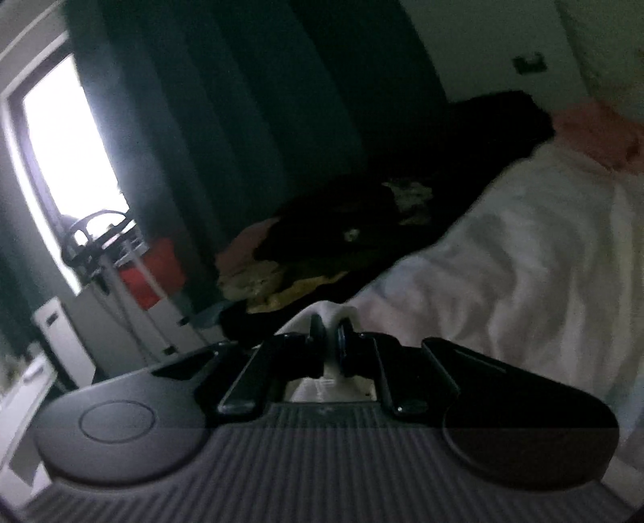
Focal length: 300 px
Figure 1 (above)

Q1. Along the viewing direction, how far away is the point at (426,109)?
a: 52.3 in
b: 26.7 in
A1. a

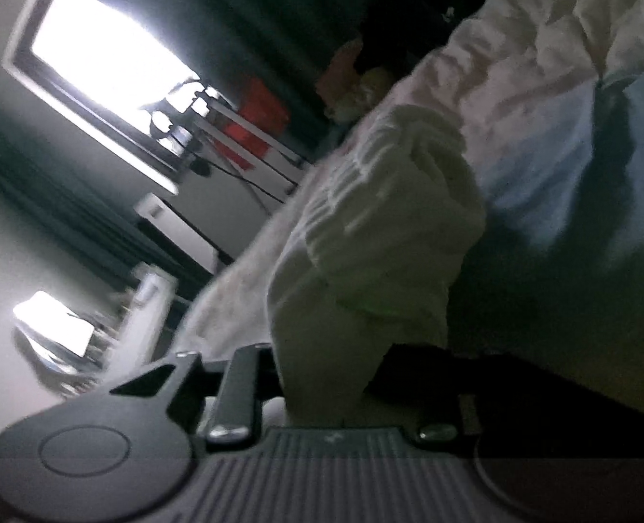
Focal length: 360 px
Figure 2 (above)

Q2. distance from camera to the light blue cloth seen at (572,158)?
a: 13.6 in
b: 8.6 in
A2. b

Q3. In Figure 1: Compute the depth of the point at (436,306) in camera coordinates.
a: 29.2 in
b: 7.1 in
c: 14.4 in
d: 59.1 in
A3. c

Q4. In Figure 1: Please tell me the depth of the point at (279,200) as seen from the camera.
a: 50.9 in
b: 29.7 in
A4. a

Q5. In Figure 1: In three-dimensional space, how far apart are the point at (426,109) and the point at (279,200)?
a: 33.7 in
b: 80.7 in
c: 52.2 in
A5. a

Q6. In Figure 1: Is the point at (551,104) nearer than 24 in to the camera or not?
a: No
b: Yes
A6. a

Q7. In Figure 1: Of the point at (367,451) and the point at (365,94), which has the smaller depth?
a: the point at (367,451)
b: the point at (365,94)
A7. a

